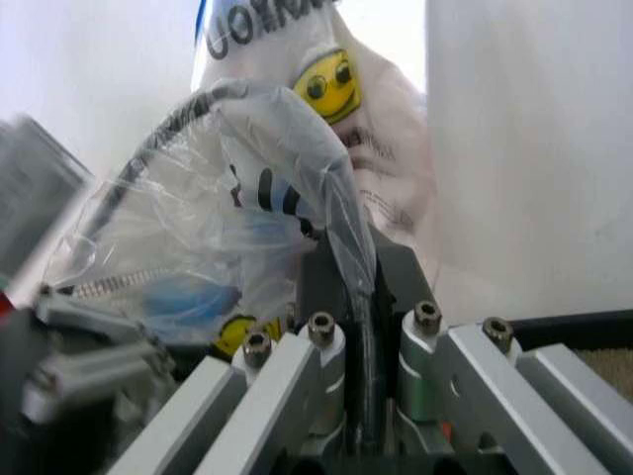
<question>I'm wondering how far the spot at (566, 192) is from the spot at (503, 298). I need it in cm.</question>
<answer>13.6</answer>
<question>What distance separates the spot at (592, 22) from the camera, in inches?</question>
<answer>12.5</answer>
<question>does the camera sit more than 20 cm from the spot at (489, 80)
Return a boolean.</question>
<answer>True</answer>
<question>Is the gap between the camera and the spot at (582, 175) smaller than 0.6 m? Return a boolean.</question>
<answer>True</answer>
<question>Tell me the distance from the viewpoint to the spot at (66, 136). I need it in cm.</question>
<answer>50.3</answer>
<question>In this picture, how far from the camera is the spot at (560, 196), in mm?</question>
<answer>390</answer>
